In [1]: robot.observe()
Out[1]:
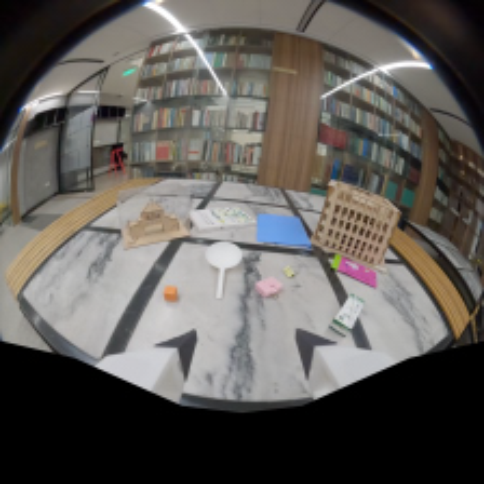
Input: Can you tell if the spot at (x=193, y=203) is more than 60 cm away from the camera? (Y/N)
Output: Y.
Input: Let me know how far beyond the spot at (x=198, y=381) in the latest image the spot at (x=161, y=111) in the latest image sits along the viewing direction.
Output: About 170.3 cm.
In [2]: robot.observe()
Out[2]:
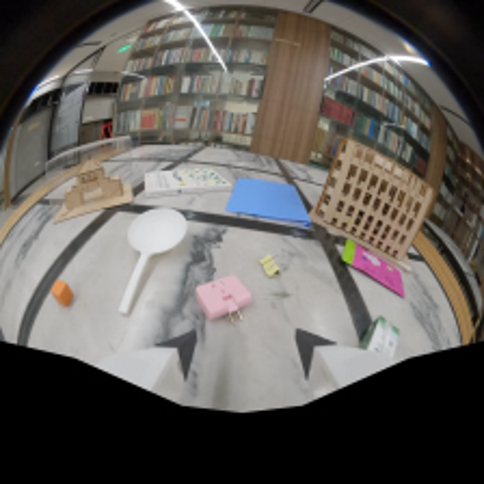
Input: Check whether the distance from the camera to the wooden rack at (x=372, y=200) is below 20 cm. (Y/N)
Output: N.
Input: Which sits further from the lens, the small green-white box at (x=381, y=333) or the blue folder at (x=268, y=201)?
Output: The blue folder.
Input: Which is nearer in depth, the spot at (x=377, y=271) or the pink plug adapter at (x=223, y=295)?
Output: The pink plug adapter at (x=223, y=295).
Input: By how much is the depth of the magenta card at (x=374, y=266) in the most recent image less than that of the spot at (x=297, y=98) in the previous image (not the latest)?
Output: 137.1 cm.
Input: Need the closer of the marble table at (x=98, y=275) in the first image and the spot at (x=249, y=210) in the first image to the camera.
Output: The marble table at (x=98, y=275) in the first image.
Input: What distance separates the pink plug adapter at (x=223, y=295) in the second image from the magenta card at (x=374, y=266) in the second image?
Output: About 38.4 cm.
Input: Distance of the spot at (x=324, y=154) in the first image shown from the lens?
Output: About 222.7 cm.
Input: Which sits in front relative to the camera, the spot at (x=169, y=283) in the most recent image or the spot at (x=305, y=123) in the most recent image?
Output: The spot at (x=169, y=283) in the most recent image.
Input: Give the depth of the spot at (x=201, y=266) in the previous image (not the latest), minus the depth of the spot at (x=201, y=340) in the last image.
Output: 38.3 cm.
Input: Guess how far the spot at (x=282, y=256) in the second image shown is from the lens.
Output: About 37.3 cm.
